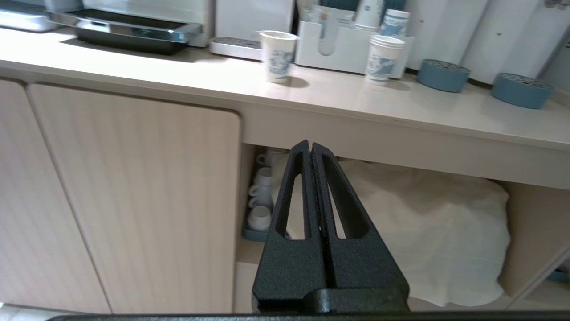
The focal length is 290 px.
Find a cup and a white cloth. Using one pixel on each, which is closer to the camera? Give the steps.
Cup: at (278, 41), depth ≈ 54.8 cm
White cloth: at (436, 211), depth ≈ 79.9 cm
Comparison: 54.8 < 79.9
Closer to the camera: cup
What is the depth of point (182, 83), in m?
0.531
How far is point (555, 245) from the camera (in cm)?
72.9
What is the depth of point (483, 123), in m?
0.572
